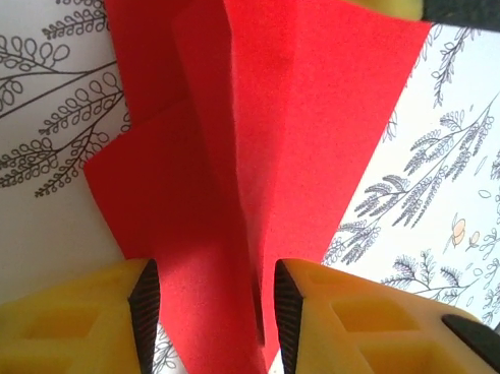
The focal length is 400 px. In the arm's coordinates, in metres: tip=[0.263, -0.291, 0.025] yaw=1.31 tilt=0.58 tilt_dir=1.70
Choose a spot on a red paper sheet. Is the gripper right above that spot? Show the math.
Red paper sheet: at (290, 74)
Where the gripper would land: (207, 267)
Offset right in the picture ≈ 0.027 m
Offset up in the picture ≈ 0.046 m
Picture right, in the arm's axes = (cos(yaw), sin(yaw)) = (cos(1.31), sin(1.31)) = (0.258, 0.966)
Picture up, in the arm's axes = (-sin(yaw), cos(yaw)) = (-0.966, 0.258)
Move = offset right × picture right + offset up × picture up = 0.027 × (0.258, 0.966) + 0.046 × (-0.966, 0.258) = (-0.037, 0.038) m
New position = tip + move = (0.263, -0.291) + (-0.037, 0.038) = (0.226, -0.253) m
Distance to move = √((-0.037)² + 0.038²) = 0.053 m
Lined up (within 0.02 m)? 0.053 ≥ 0.02, so no
